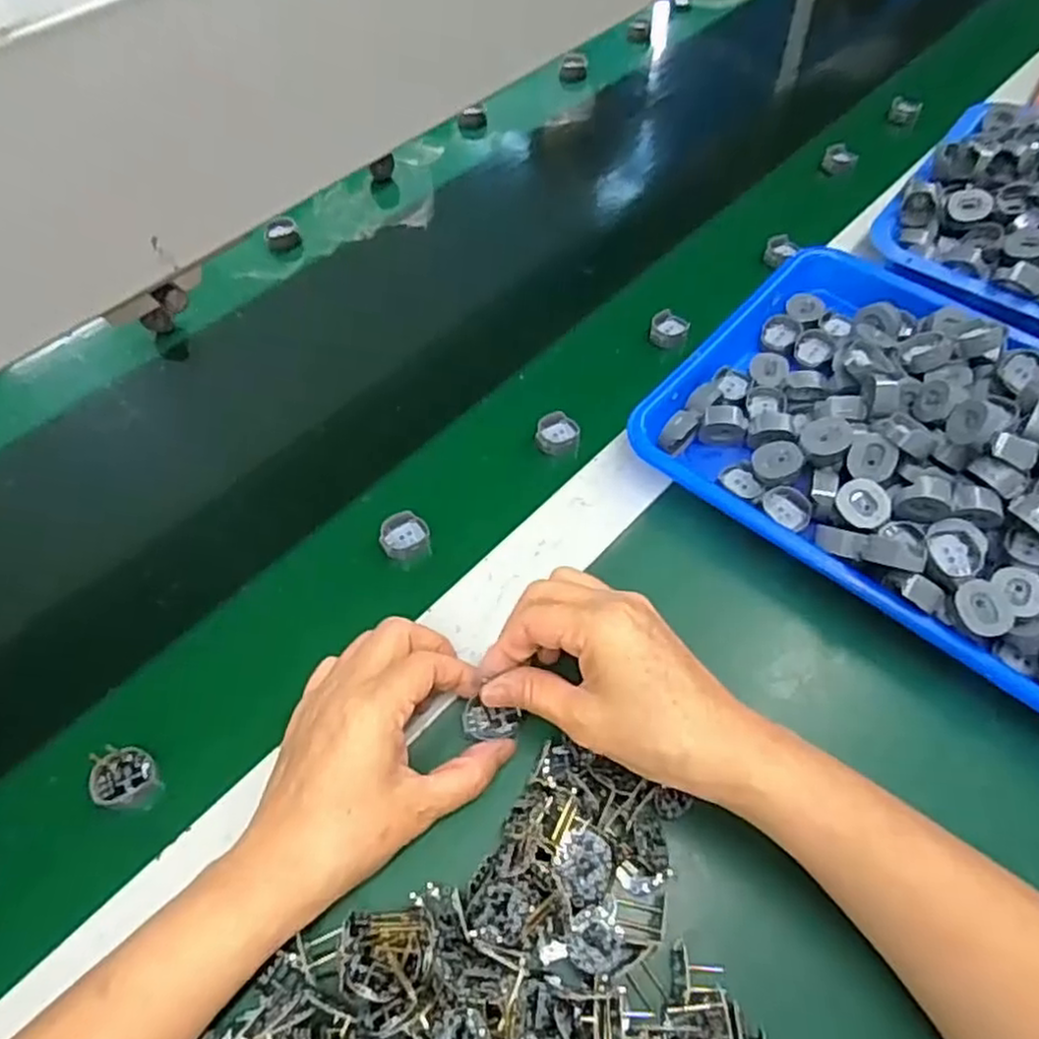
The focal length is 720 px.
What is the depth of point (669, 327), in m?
0.528
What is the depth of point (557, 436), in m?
0.474
